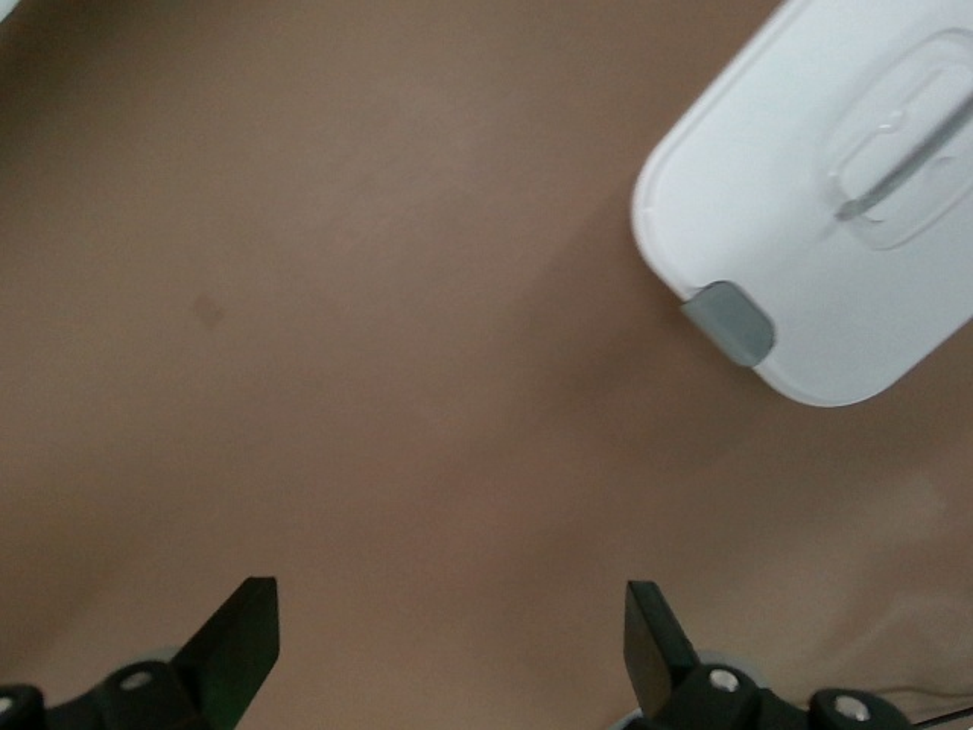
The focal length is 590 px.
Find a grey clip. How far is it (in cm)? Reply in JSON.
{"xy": [721, 311], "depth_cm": 39.5}
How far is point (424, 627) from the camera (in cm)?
64.7
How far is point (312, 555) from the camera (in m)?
0.626
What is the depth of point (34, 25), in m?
0.490
